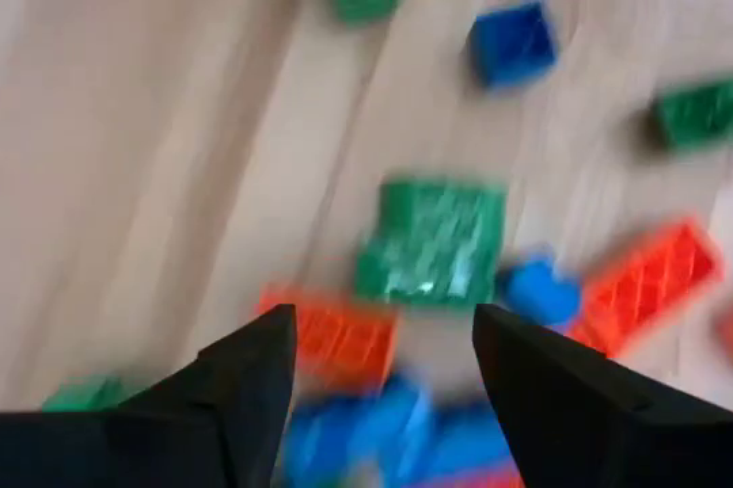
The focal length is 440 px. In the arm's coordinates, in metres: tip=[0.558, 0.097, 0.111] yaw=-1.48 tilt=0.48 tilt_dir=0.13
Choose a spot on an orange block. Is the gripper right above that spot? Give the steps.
Orange block: at (325, 339)
Going straight down, the gripper lands at: (376, 310)
Gap right in the image ≈ -0.022 m
Gap up in the image ≈ -0.013 m
Image right, in the arm's axes = (cos(yaw), sin(yaw)) = (cos(-1.48), sin(-1.48)) = (0.091, -0.996)
Image up, in the arm's axes = (-sin(yaw), cos(yaw)) = (0.996, 0.091)
Move = gap right × image right + gap up × image up = -0.022 × (0.091, -0.996) + (-0.013) × (0.996, 0.091) = (-0.015, 0.021) m
New position = tip + move = (0.558, 0.097) + (-0.015, 0.021) = (0.543, 0.118) m
Length of the move = √((-0.015)² + 0.021²) = 0.026 m
Lined up (within 0.02 m)? 0.026 ≥ 0.02, so no
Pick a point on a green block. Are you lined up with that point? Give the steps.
Green block: at (433, 244)
Going straight down, the gripper lands at: (376, 310)
Gap right in the image ≈ 0.026 m
Gap up in the image ≈ 0.029 m
Image right, in the arm's axes = (cos(yaw), sin(yaw)) = (cos(-1.48), sin(-1.48)) = (0.091, -0.996)
Image up, in the arm's axes = (-sin(yaw), cos(yaw)) = (0.996, 0.091)
Move = gap right × image right + gap up × image up = 0.026 × (0.091, -0.996) + 0.029 × (0.996, 0.091) = (0.031, -0.023) m
New position = tip + move = (0.558, 0.097) + (0.031, -0.023) = (0.589, 0.074) m
Length of the move = √(0.031² + (-0.023)²) = 0.039 m
Lined up (within 0.02 m)? 0.039 ≥ 0.02, so no
